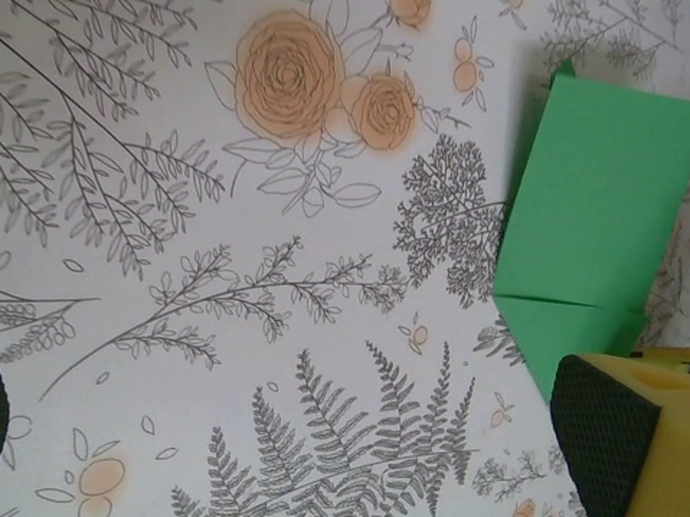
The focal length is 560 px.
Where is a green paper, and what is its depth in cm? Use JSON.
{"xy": [615, 150], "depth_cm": 24.6}
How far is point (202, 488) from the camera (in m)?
0.177
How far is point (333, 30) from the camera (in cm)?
18.2
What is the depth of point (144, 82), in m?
0.152
